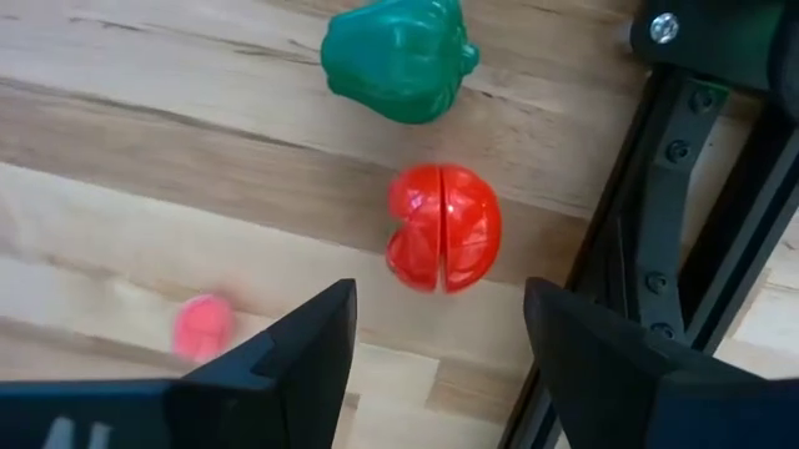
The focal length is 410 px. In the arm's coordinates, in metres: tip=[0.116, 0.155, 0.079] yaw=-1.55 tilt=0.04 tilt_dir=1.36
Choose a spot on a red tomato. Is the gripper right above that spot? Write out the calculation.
Red tomato: pixel (442, 200)
Where the gripper would land: (442, 237)
Error right in the picture: about 0.000 m
Error up in the picture: about 0.012 m
Picture right, in the arm's axes = (cos(yaw), sin(yaw)) = (cos(-1.55), sin(-1.55)) = (0.021, -1.000)
Picture up, in the arm's axes = (-sin(yaw), cos(yaw)) = (1.000, 0.021)
Move = error right * picture right + error up * picture up = 0.000 * (0.021, -1.000) + 0.012 * (1.000, 0.021) = (0.012, 0.000) m
Goal = tip + move = (0.116, 0.155) + (0.012, 0.000) = (0.128, 0.155) m
Length of the move = sqrt(0.012^2 + 0.000^2) = 0.012 m
Lined up (within 0.02 m)? 0.012 < 0.02, so yes
